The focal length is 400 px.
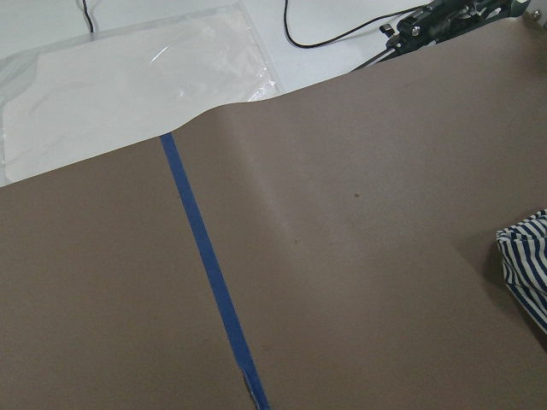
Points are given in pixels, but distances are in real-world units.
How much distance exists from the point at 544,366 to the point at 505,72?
0.835 feet

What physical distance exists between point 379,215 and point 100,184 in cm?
22.0

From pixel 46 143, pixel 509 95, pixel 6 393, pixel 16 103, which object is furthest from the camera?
pixel 16 103

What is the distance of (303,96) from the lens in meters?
0.354

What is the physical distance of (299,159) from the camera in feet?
1.062

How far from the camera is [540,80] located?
1.172ft

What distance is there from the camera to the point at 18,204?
311 millimetres

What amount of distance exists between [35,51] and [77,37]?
58mm

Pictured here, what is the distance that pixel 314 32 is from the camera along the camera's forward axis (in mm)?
547

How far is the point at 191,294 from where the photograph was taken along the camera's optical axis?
27.5 cm

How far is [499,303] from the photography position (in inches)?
10.56

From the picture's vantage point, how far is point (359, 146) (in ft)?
1.078

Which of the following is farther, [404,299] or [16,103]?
[16,103]

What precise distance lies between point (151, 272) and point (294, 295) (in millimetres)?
102

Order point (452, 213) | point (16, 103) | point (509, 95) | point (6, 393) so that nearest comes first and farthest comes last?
point (6, 393)
point (452, 213)
point (509, 95)
point (16, 103)

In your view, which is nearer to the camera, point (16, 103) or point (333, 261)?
point (333, 261)

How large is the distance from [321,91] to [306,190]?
102 millimetres

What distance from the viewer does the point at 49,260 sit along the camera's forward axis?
0.950 feet

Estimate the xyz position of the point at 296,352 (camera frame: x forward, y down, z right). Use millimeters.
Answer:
(256, 93, 14)

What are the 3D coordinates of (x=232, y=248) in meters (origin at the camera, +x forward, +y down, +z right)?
(0.289, 0.030, -0.030)

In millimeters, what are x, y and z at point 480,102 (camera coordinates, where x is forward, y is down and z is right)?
(347, -92, 181)

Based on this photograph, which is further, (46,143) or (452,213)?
(46,143)

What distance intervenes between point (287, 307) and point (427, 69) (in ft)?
0.833
